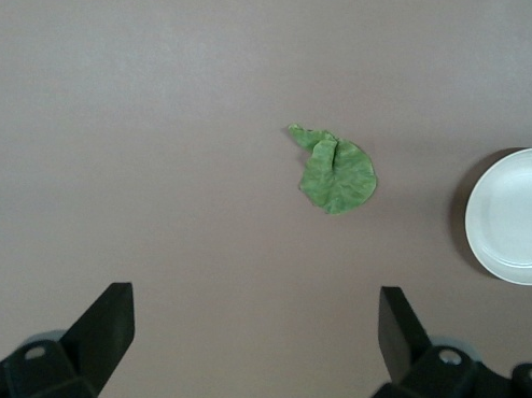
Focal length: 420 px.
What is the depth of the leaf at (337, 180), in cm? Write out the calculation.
Real size ≈ 11.8 cm
Edges: (329, 132), (343, 212)
Apparent size = √((343 − 329)² + (212 − 132)²) = 81 px
Distance = focal length × real size ÷ apparent size = 420 × 11.8 ÷ 81 = 61.2 cm
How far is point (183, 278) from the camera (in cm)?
62.9
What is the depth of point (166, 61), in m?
0.589
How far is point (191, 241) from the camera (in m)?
0.622
